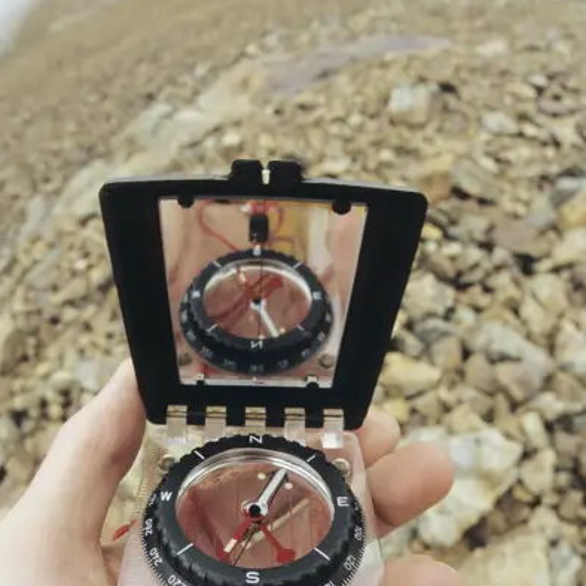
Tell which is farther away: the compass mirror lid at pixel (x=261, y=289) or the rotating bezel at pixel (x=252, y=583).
The compass mirror lid is deeper.

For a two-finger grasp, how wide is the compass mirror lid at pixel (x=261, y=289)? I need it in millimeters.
Looks like 62 millimeters.

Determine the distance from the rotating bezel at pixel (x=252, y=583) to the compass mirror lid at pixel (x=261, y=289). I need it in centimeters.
My estimate is 9.8 centimeters.

